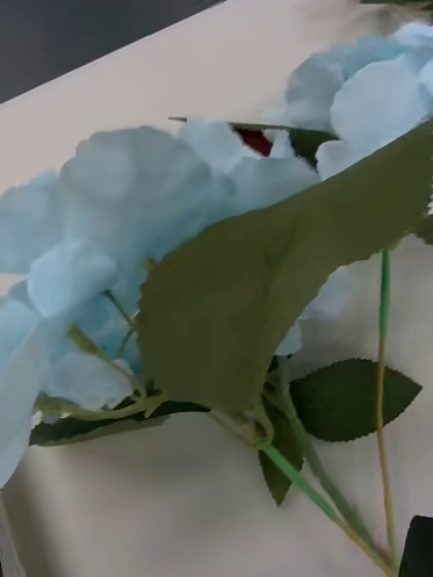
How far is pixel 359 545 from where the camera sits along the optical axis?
21.0cm

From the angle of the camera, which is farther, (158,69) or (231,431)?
(158,69)

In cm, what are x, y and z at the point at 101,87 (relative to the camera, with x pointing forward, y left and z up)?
(34.1, 8.6, 15.0)

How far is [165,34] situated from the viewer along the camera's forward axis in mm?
358

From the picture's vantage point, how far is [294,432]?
0.22m

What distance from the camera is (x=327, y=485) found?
0.725 ft

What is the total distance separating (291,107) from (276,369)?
123 mm

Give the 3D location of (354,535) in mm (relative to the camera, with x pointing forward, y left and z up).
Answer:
(211, -65, -117)

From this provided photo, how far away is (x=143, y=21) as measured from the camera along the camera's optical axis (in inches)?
52.94

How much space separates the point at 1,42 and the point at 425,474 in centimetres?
151.4

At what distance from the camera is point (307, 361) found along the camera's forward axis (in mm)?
247

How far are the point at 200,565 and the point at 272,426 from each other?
0.07 metres

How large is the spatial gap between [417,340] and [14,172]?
28.0 centimetres

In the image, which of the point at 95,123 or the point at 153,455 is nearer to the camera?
the point at 153,455

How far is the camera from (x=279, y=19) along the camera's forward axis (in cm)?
35.4

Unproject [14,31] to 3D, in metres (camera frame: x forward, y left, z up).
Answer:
(1.311, 0.582, 0.741)

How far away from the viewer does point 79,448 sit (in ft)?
0.78

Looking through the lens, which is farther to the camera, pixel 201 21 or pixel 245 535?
pixel 201 21

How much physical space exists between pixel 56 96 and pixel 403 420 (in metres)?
0.32

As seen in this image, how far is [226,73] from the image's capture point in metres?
0.34

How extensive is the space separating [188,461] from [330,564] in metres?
0.08
